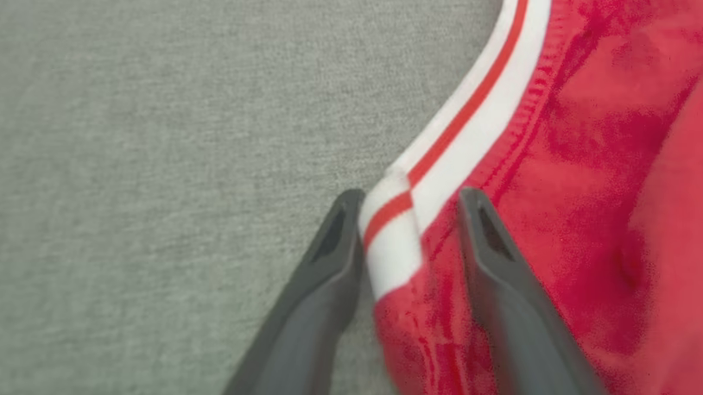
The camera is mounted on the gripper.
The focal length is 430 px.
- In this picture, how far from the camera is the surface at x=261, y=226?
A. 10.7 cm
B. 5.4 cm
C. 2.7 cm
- A
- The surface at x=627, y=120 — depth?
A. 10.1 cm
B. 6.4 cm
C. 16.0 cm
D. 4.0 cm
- A
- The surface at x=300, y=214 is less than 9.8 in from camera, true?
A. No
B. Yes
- B
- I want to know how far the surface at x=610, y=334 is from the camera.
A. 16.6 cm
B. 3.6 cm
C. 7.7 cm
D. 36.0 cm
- C
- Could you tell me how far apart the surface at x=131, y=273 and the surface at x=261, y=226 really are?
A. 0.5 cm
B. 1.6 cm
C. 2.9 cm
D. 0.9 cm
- C
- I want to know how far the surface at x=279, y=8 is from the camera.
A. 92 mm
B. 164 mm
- B
